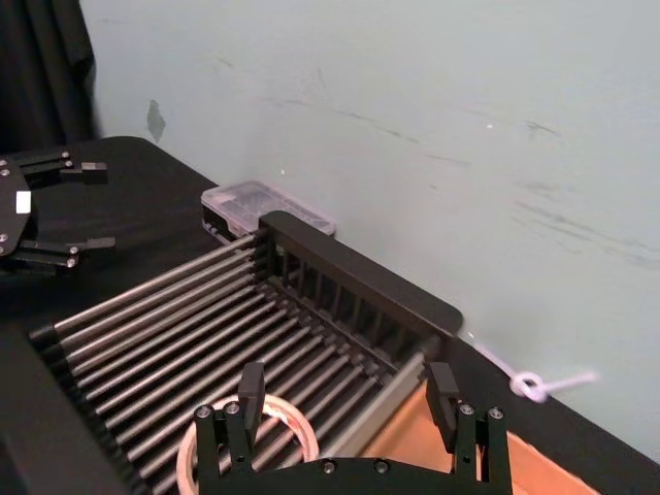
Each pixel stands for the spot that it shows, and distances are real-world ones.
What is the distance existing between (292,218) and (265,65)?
206 millimetres

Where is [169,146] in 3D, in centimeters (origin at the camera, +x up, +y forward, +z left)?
(19.3, 73.1, 29.4)

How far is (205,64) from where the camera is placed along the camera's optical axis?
564mm

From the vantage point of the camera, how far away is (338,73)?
0.407 m

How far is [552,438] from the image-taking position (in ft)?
1.078

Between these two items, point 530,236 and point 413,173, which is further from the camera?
point 413,173

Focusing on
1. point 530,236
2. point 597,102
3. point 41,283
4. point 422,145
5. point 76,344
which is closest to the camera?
point 597,102

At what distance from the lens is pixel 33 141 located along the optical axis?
0.814 meters

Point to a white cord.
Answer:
[531, 387]

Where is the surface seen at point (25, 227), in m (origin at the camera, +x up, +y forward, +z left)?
(0.018, 0.281, 0.215)

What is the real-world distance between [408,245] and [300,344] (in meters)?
0.149

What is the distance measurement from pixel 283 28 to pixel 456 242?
0.971 ft

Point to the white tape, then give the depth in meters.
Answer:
(291, 421), 0.297 meters

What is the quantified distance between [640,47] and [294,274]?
32.5 cm

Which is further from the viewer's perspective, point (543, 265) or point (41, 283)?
point (41, 283)

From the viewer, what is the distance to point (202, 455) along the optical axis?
139 millimetres

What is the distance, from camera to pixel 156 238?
505 millimetres

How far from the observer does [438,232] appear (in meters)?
0.389

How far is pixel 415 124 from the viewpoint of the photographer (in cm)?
36.6
